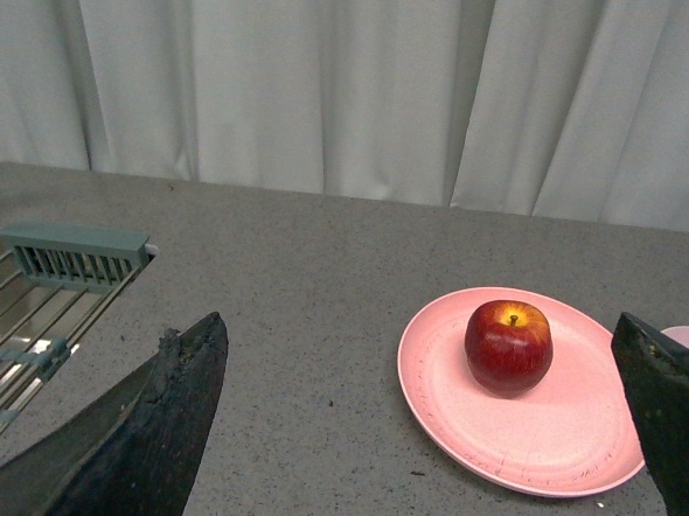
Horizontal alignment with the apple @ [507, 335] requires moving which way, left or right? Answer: From what I can see, right.
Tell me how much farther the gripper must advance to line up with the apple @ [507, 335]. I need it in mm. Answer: Something like 223 millimeters.
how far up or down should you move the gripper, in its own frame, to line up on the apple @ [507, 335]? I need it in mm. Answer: It's 198 millimeters down.
